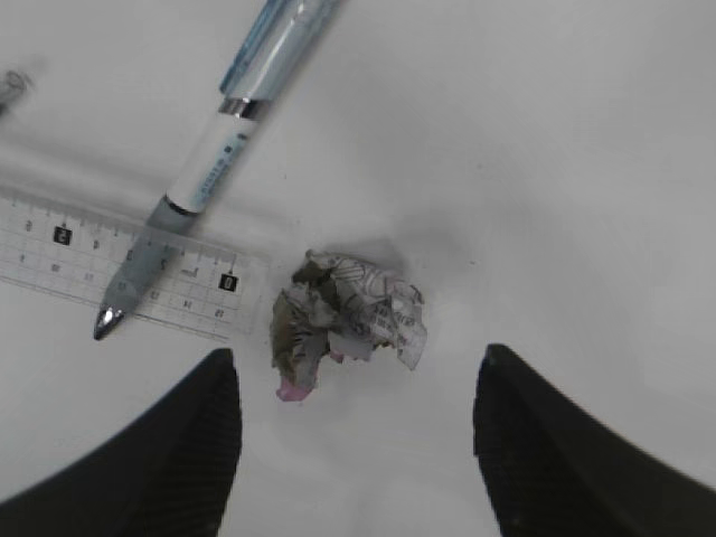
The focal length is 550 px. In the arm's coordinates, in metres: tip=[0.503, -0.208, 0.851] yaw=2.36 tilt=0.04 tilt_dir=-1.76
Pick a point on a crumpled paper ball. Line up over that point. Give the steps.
Crumpled paper ball: at (347, 318)
Going straight down, the gripper lands at: (355, 259)
Error right in the image ≈ -0.003 m
Error up in the image ≈ -0.016 m
Image right, in the arm's axes = (cos(yaw), sin(yaw)) = (cos(2.36), sin(2.36)) = (-0.710, 0.704)
Image up, in the arm's axes = (-sin(yaw), cos(yaw)) = (-0.704, -0.710)
Move = error right × image right + error up × image up = -0.003 × (-0.710, 0.704) + (-0.016) × (-0.704, -0.710) = (0.013, 0.009) m
New position = tip + move = (0.503, -0.208) + (0.013, 0.009) = (0.516, -0.199) m
Distance to move = √(0.013² + 0.009²) = 0.016 m
Already lined up (within 0.02 m)? 0.016 < 0.02, so yes
